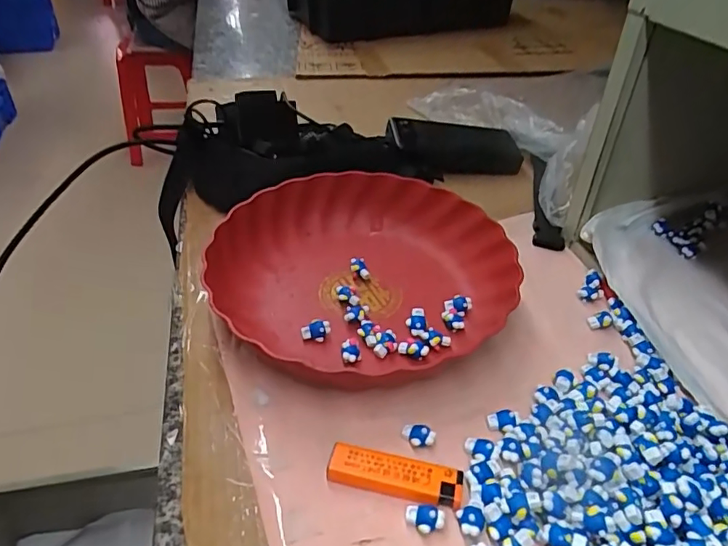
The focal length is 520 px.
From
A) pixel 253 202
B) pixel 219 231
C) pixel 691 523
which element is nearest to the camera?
pixel 691 523

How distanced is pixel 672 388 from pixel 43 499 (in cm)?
105.7

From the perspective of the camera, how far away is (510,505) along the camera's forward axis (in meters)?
0.29

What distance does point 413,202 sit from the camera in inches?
20.40

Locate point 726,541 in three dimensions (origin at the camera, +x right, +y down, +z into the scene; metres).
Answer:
(0.193, 0.143, 0.279)

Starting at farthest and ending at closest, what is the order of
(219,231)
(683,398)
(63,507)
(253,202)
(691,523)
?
(63,507)
(253,202)
(219,231)
(683,398)
(691,523)

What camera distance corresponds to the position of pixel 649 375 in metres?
0.38

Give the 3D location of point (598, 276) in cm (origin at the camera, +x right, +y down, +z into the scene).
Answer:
(21.1, 0.3, 47.2)

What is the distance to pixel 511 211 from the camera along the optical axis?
586 mm

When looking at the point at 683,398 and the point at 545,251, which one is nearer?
the point at 683,398

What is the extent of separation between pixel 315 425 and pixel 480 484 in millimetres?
112

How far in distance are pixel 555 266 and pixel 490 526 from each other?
10.98 inches

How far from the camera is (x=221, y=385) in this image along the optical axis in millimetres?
378

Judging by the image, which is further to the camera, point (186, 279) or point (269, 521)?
point (186, 279)

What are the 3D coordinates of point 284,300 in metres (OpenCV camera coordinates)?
(-0.067, 0.023, 0.442)

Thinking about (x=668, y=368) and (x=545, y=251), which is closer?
(x=668, y=368)

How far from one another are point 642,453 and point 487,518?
0.11m

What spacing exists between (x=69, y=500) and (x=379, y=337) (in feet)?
2.90

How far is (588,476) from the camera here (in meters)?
0.31

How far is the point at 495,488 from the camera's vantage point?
31.0cm

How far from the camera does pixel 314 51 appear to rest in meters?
1.10

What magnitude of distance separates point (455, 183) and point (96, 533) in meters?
0.97

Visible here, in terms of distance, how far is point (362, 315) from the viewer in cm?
41.7
